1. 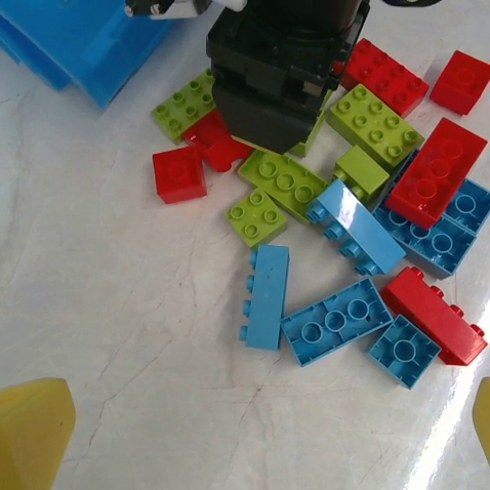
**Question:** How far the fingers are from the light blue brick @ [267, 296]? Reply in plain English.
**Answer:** About 0.152 metres.

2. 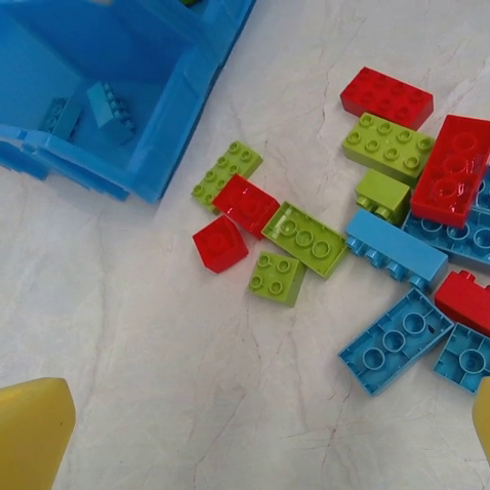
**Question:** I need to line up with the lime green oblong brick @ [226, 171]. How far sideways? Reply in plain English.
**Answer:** For the lime green oblong brick @ [226, 171]: 0.037 metres left.

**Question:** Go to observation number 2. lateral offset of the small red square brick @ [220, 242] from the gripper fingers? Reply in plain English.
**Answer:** Estimate: 0.038 metres left.

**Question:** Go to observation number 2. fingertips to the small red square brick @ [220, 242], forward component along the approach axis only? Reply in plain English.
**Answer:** About 0.212 metres along the axis.

